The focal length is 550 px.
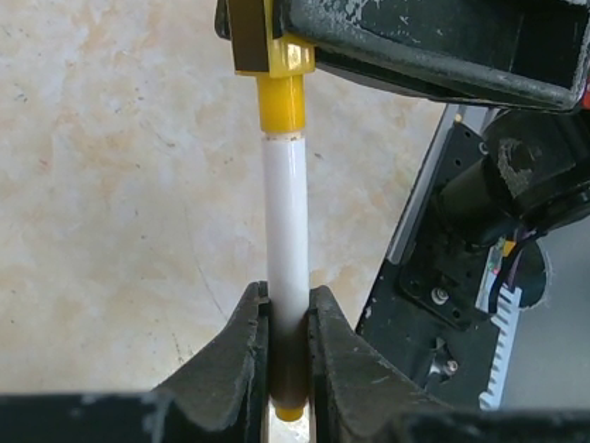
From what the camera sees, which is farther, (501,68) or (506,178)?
(506,178)

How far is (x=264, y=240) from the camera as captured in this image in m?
0.387

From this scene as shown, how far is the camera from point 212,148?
39.8cm

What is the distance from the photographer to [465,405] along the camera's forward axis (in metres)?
0.400

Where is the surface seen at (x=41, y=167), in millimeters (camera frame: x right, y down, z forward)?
(-155, -33, 336)

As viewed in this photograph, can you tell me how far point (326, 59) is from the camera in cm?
11.9

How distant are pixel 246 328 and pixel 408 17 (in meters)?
0.069

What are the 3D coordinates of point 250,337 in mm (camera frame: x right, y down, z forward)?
(-8, 22, 104)

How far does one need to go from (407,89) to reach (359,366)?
3.32 inches

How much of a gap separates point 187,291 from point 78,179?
0.320 feet

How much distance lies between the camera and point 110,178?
353mm

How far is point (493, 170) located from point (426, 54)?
32.8 cm

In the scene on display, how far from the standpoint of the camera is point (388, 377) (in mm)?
86

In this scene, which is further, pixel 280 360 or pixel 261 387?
pixel 280 360

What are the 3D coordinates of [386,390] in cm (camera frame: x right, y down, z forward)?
(1.3, 2.5, 8.0)

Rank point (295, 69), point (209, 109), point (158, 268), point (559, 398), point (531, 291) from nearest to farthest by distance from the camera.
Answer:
point (295, 69) → point (158, 268) → point (209, 109) → point (559, 398) → point (531, 291)

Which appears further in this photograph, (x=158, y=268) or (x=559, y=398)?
(x=559, y=398)

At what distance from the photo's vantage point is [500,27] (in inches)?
5.07

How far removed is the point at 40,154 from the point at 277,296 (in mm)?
274

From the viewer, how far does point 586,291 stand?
518 mm

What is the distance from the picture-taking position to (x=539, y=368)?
0.451 m

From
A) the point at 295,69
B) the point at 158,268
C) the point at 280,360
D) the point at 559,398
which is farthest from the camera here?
the point at 559,398

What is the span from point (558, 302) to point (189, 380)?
0.484m
